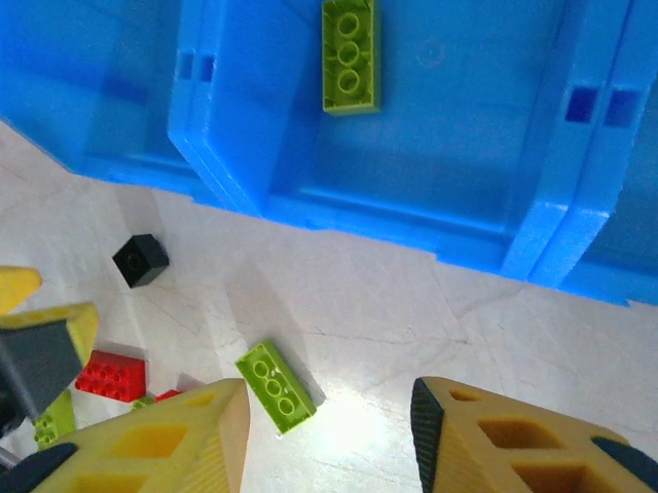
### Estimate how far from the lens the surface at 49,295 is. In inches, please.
About 15.6 inches from the camera.

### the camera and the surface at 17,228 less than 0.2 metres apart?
No

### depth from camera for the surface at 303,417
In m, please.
Roughly 0.287 metres from the viewpoint.

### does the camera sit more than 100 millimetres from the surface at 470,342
Yes

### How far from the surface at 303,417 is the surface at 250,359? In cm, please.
5.7 centimetres or so.

